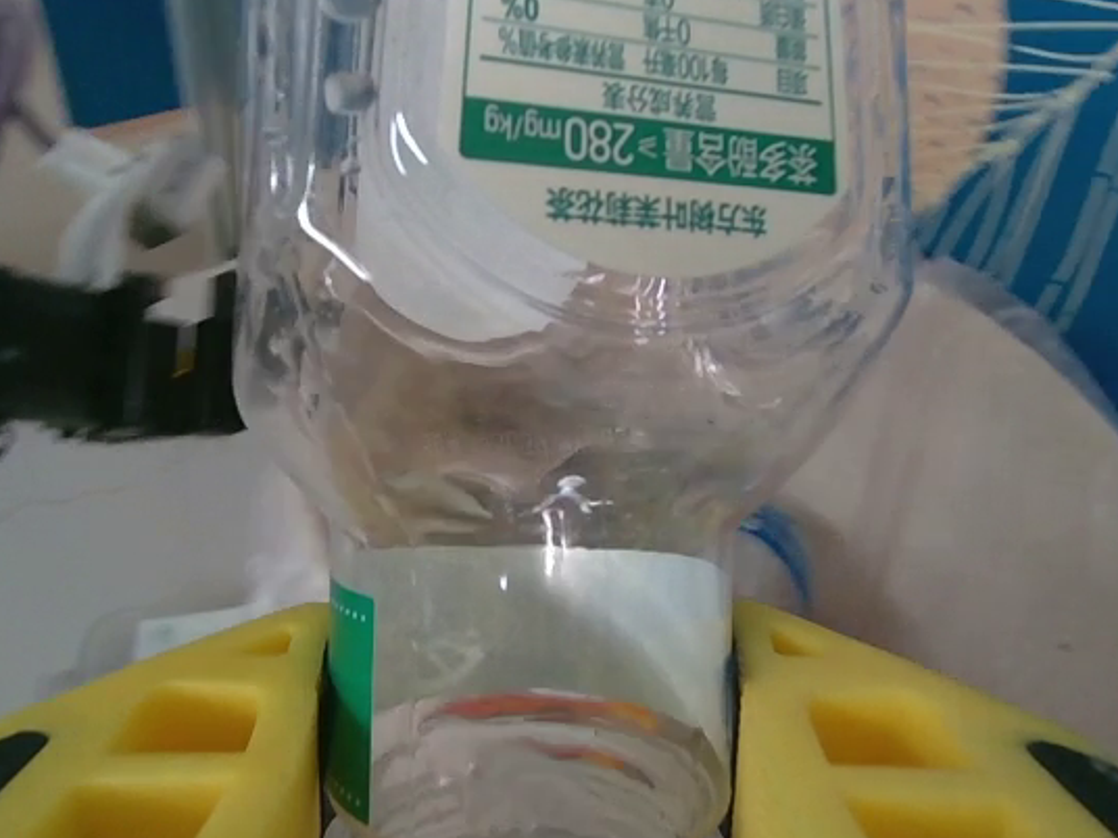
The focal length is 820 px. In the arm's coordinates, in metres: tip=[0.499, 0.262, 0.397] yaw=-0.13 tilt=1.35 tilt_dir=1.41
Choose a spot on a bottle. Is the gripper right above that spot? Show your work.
Bottle: pixel (576, 149)
Spot straight below the gripper: (531, 645)
Gap right in the picture ≈ -0.002 m
Gap up in the picture ≈ 0.019 m
Picture right, in the arm's axes = (cos(yaw), sin(yaw)) = (cos(-0.13), sin(-0.13)) = (0.992, -0.130)
Picture up, in the arm's axes = (-sin(yaw), cos(yaw)) = (0.130, 0.992)
Move = gap right * picture right + gap up * picture up = -0.002 * (0.992, -0.130) + 0.019 * (0.130, 0.992) = (0.000, 0.019) m
Target = tip + move = (0.499, 0.262) + (0.000, 0.019) = (0.499, 0.281) m
Length of the move = sqrt(0.000^2 + 0.019^2) = 0.019 m
Lined up (within 0.02 m)? 0.019 < 0.02, so yes
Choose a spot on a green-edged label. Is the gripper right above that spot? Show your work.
Green-edged label: pixel (353, 611)
Spot straight below the gripper: (531, 645)
Gap right in the picture ≈ -0.018 m
Gap up in the picture ≈ -0.009 m, ignoring height (the point only appears above the landing spot because of the viewpoint)
Picture right, in the arm's axes = (cos(yaw), sin(yaw)) = (cos(-0.13), sin(-0.13)) = (0.992, -0.130)
Picture up, in the arm's axes = (-sin(yaw), cos(yaw)) = (0.130, 0.992)
Move = gap right * picture right + gap up * picture up = -0.018 * (0.992, -0.130) + (-0.009) * (0.130, 0.992) = (-0.019, -0.007) m
Target = tip + move = (0.499, 0.262) + (-0.019, -0.007) = (0.480, 0.255) m
Length of the move = sqrt((-0.019)^2 + (-0.007)^2) = 0.02025 m
Lined up (within 0.02 m)? 0.02025 >= 0.02, so no
